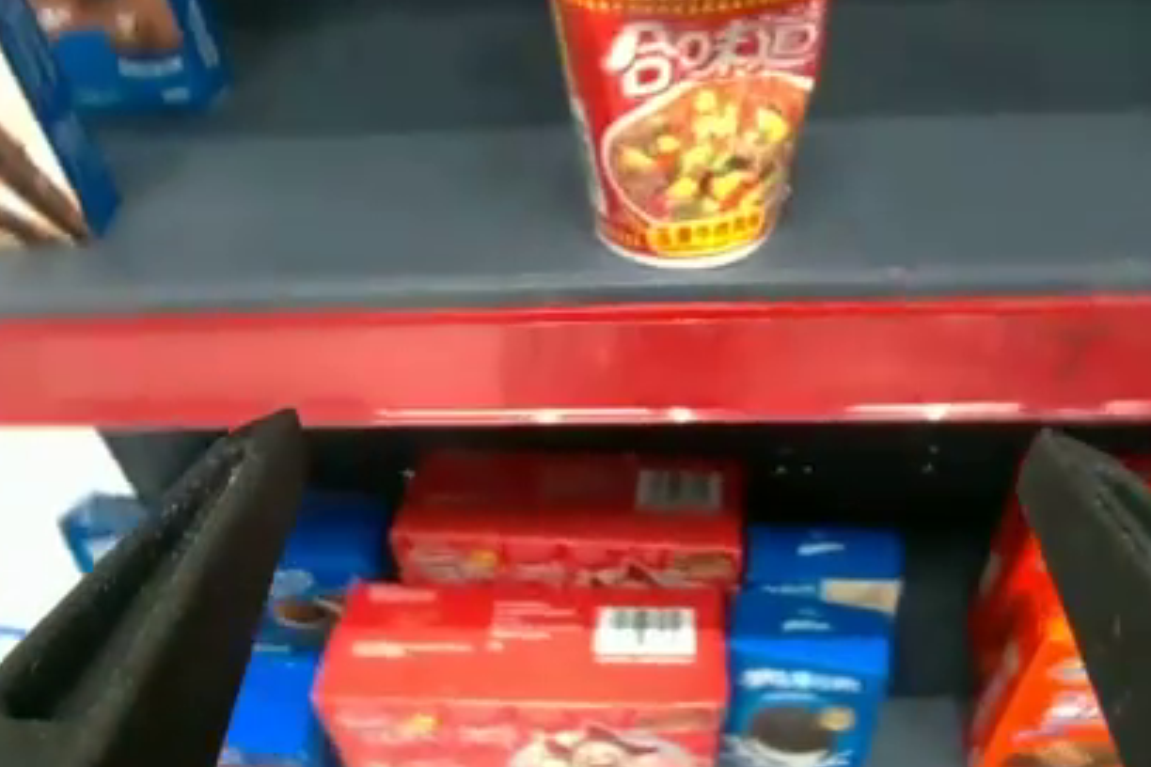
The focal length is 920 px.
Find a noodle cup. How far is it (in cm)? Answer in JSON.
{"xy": [692, 57], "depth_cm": 26.8}
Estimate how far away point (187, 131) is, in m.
0.43
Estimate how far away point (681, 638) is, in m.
0.55
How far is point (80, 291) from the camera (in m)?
0.34
